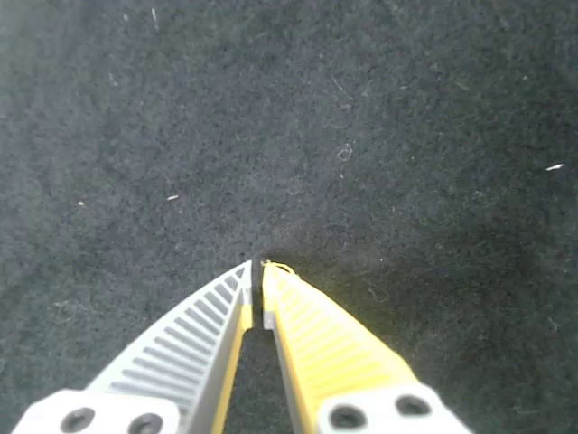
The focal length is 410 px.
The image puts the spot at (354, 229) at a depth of 12.9 centimeters.
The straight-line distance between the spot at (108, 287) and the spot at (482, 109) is 12.8 centimeters.
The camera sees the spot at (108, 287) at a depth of 13.0 centimeters.
